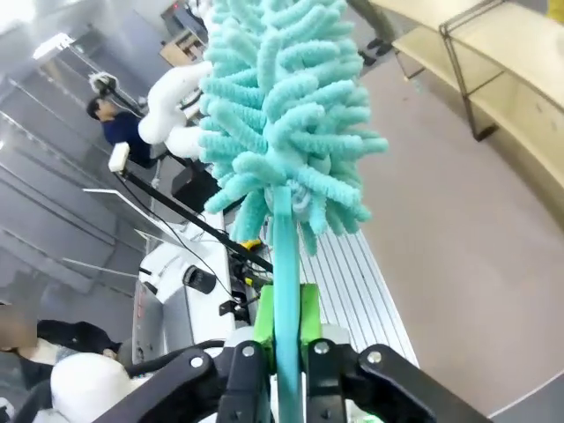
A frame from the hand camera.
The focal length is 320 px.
* **the surface at (244,137) depth estimate (inches):** 4.4
* **nearest pick (the fluffy teal duster at (282,115), the shelves at (516,40)):** fluffy teal duster
* **range to the surface at (218,337) (inches):** 38.9
* **the surface at (463,240) range from camera (inches):** 25.4
* **the surface at (70,92) minus the surface at (502,83) depth (inches):** 130.5
* **the surface at (526,54) vs the surface at (115,26) nearer:** surface at (526,54)
* **3D distance between the shelves at (516,40) and the fluffy teal duster at (282,115) (inches):** 22.8
